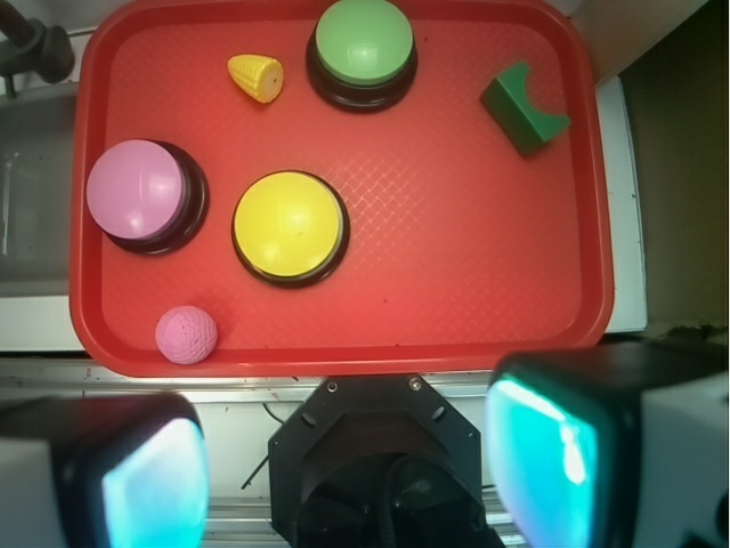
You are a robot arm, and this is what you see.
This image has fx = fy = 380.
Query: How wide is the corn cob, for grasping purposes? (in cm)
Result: 3.9 cm
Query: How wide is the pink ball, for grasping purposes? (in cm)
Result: 4.0 cm
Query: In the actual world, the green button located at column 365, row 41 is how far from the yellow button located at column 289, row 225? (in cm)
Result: 14.4 cm
